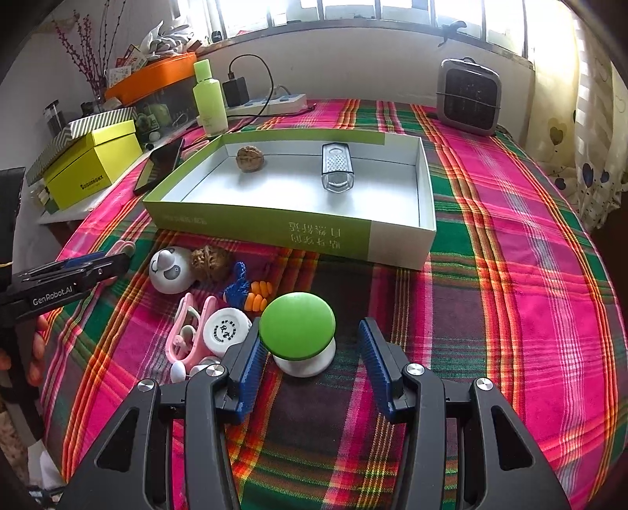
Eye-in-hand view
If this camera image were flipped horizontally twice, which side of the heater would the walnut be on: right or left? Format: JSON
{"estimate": "left"}
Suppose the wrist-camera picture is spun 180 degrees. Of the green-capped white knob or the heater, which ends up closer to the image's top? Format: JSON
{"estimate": "the green-capped white knob"}
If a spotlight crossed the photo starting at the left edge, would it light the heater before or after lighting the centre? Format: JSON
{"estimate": "after"}
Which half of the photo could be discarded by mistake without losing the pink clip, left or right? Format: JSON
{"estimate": "right"}
